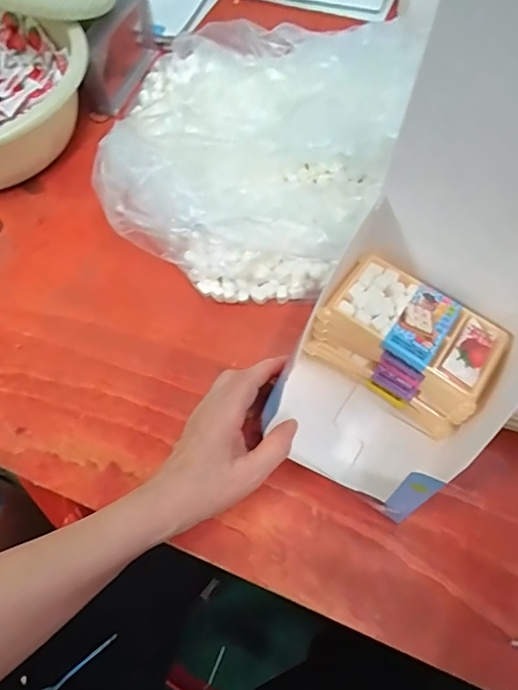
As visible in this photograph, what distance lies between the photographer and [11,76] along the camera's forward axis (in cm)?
58.0

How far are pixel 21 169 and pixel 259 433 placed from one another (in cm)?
40.8

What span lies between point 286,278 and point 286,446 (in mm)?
180

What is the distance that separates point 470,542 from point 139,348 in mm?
333

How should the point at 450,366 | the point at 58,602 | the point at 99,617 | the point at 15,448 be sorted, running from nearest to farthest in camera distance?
1. the point at 58,602
2. the point at 450,366
3. the point at 15,448
4. the point at 99,617

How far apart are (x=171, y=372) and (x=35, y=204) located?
268mm

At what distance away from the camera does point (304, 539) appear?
1.288ft

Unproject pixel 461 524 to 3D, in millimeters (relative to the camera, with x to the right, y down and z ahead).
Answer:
(165, 146, 397)

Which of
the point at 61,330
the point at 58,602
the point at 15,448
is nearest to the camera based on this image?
the point at 58,602

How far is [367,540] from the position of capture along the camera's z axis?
38.9cm

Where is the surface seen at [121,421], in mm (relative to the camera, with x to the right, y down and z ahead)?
(-124, 68, 437)

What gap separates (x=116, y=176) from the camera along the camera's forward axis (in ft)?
1.47

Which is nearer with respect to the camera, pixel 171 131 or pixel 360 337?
pixel 360 337

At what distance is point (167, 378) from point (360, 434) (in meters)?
0.18

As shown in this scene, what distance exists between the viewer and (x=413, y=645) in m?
0.36

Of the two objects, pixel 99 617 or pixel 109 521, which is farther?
pixel 99 617

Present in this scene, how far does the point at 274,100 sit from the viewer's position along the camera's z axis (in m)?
0.48

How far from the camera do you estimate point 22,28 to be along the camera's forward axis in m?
0.59

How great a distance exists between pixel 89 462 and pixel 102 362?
0.10 m

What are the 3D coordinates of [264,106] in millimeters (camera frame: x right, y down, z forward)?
(5, -233, 477)

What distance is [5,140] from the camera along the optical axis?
0.47 m

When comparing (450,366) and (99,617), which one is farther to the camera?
(99,617)

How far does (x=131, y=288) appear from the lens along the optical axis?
1.652ft
